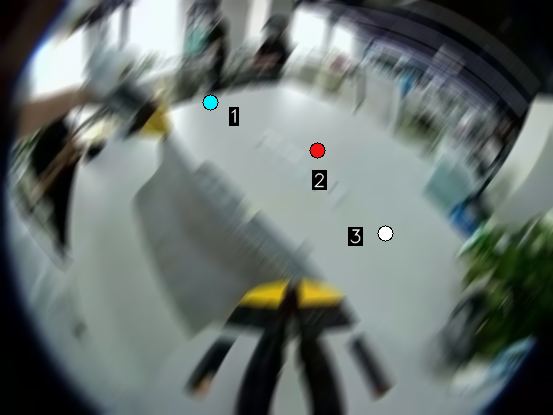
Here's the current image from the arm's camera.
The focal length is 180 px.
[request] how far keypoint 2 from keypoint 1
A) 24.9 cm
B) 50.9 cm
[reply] B) 50.9 cm
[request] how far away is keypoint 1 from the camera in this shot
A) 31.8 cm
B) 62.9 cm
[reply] B) 62.9 cm
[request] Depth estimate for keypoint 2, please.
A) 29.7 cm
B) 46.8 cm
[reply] B) 46.8 cm
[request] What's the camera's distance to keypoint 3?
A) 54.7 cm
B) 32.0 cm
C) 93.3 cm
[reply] B) 32.0 cm
